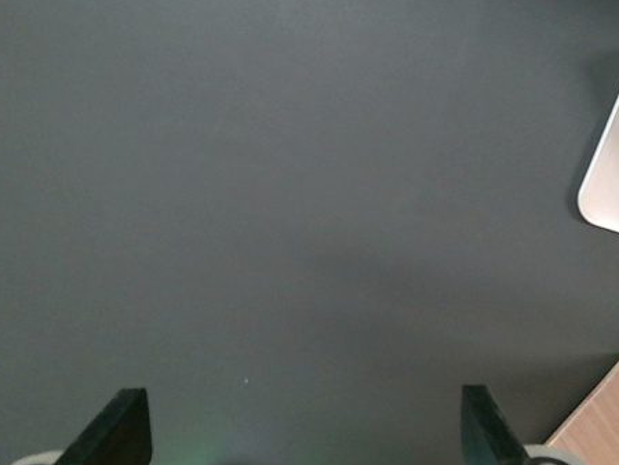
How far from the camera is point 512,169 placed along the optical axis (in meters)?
0.630

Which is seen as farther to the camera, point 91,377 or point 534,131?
point 91,377

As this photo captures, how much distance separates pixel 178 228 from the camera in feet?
2.241

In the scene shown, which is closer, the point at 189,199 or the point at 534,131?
the point at 534,131

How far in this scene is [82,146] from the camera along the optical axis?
26.19 inches

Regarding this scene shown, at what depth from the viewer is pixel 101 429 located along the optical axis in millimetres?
127

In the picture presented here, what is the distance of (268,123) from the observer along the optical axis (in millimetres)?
639

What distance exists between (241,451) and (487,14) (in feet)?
2.140

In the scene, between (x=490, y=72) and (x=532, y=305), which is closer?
(x=490, y=72)

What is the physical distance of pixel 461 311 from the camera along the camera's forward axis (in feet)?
2.240

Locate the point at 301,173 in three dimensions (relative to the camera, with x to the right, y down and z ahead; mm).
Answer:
(-9, -73, 652)

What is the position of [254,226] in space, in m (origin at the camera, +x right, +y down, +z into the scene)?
(-0.068, -0.007, 0.675)

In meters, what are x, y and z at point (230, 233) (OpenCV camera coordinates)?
(-0.098, 0.001, 0.679)

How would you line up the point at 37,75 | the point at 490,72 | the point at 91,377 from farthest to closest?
the point at 91,377, the point at 37,75, the point at 490,72

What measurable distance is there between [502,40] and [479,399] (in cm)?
55.9

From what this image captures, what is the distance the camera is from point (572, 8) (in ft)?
1.897

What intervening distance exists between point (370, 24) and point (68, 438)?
69.0 cm

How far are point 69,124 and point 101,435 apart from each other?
612mm

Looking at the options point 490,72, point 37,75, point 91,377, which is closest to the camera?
point 490,72

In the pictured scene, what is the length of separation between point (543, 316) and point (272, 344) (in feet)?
1.167

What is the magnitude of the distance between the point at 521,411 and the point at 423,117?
0.419 m

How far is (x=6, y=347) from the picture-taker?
29.41 inches

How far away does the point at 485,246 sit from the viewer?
65.8cm
